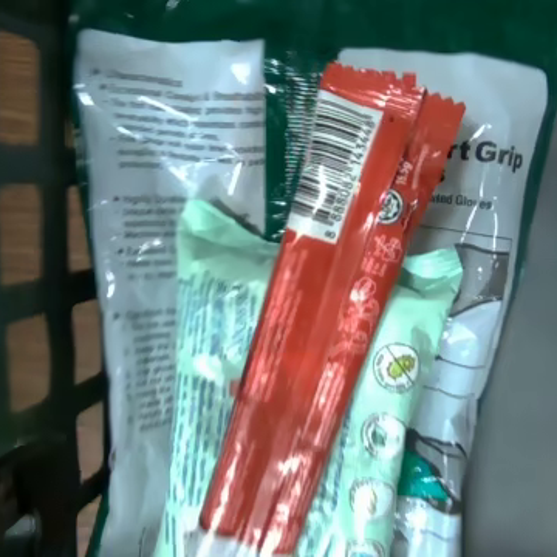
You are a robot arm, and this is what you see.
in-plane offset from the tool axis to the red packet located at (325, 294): Left by 0.003 metres; up by 0.016 metres
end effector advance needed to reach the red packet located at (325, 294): 0.036 metres
